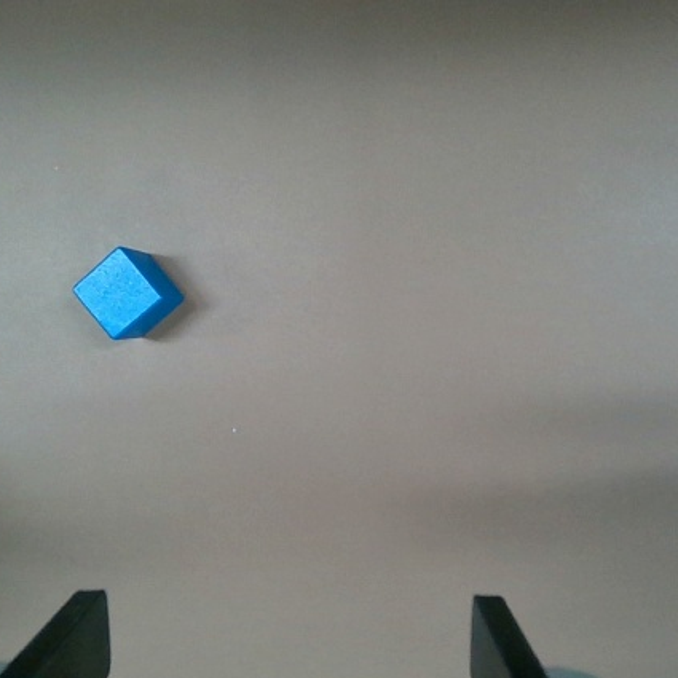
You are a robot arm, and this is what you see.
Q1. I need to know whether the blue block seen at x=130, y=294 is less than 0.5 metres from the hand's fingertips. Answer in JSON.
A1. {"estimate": true}

